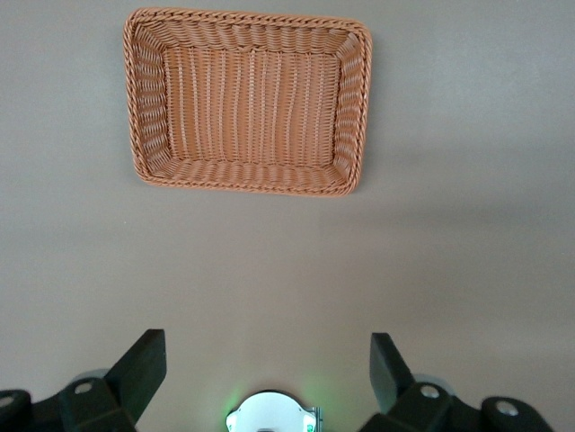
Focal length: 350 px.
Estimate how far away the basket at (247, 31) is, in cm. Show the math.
Real size ≈ 34.6 cm
Edge pixels: (127, 94), (367, 109)
Size in the image = sqrt((367 - 127)^2 + (109 - 94)^2) = 240 px
Depth = focal length * real size / size in the image = 350 * 34.6 / 240 = 50.5 cm
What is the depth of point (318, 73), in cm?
53.5
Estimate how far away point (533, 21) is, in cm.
51.1
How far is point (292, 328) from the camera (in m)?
0.670
